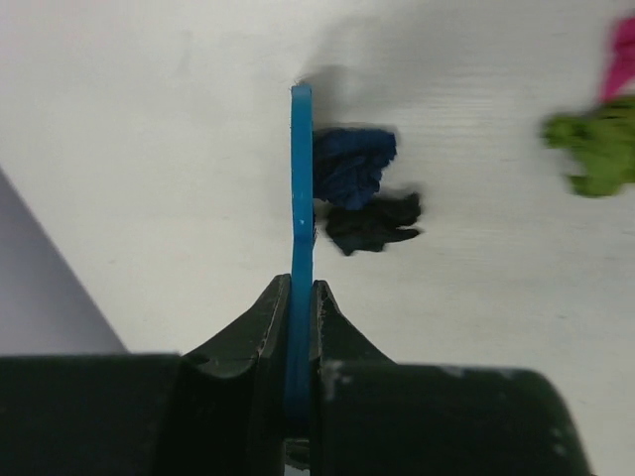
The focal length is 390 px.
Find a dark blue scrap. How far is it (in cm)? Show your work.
Position in the image: (351, 158)
Opposite edges: (352, 209), (354, 129)
Apparent span = √((354 − 352)² + (209 − 129)²) = 80 px
True span ≈ 4.4 cm
Depth = focal length × true span ÷ apparent span = 390 × 4.4 ÷ 80 = 21.5 cm
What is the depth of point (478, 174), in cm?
20.5
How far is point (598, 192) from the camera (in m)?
0.172
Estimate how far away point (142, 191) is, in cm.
27.6
